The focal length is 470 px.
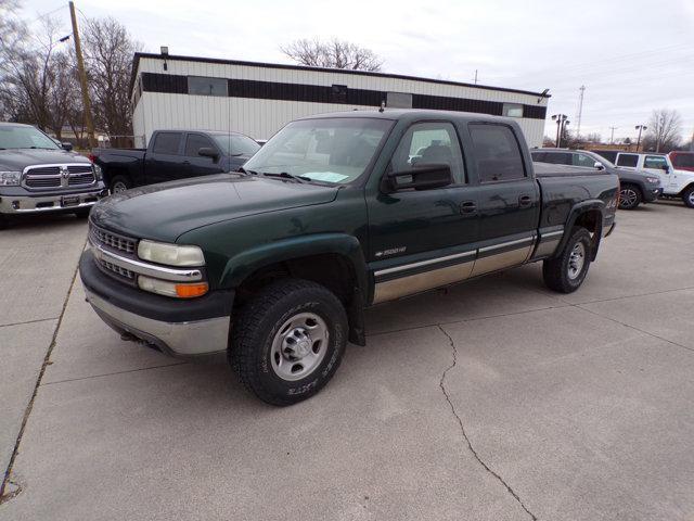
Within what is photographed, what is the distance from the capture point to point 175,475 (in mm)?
2426

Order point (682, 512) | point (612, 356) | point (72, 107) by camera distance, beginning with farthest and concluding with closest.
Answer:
point (72, 107) > point (612, 356) > point (682, 512)

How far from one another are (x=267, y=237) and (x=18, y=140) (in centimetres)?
853

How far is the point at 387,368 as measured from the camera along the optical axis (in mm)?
3602

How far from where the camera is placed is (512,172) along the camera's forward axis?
14.5 ft

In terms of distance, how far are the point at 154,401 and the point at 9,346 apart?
162 cm

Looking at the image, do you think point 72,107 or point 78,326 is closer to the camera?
point 78,326

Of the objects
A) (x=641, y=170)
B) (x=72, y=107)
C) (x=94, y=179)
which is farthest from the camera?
(x=72, y=107)

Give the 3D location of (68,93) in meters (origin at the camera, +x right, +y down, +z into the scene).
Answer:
(-27.64, -16.54, 46.28)

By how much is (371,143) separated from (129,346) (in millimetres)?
2554

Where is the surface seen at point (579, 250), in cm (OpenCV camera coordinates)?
(275, -12, 550)

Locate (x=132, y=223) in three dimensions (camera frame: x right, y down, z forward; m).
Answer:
(-1.27, -0.22, 2.76)

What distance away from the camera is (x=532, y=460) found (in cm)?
258

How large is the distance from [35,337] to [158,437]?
203 centimetres

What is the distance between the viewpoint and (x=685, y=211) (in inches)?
589

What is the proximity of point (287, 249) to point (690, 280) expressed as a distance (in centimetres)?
623

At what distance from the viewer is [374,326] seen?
174 inches

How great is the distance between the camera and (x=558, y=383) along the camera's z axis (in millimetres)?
3410

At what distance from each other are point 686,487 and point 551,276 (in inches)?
127

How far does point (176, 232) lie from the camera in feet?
8.32

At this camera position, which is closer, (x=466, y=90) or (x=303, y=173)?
(x=303, y=173)

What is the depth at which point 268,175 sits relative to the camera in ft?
12.2

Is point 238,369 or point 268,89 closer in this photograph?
point 238,369
